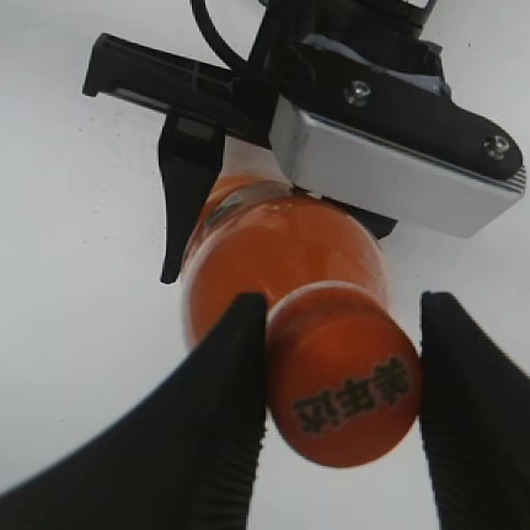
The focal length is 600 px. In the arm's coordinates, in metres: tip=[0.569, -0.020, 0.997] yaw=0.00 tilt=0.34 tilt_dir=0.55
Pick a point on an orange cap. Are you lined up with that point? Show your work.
Orange cap: at (342, 390)
Where the gripper would land: (346, 340)
Error right in the picture ≈ -0.004 m
Error up in the picture ≈ -0.003 m
Picture right, in the arm's axes = (cos(yaw), sin(yaw)) = (cos(0.00), sin(0.00)) = (1.000, 0.000)
Picture up, in the arm's axes = (-sin(yaw), cos(yaw)) = (0.000, 1.000)
Move = error right × picture right + error up × picture up = -0.004 × (1.000, 0.000) + (-0.003) × (0.000, 1.000) = (-0.004, -0.003) m
Goal = tip + move = (0.569, -0.020) + (-0.004, -0.003) = (0.565, -0.023) m
Distance to move = √((-0.004)² + (-0.003)²) = 0.005 m
Lined up (within 0.02 m)? 0.005 < 0.02, so yes
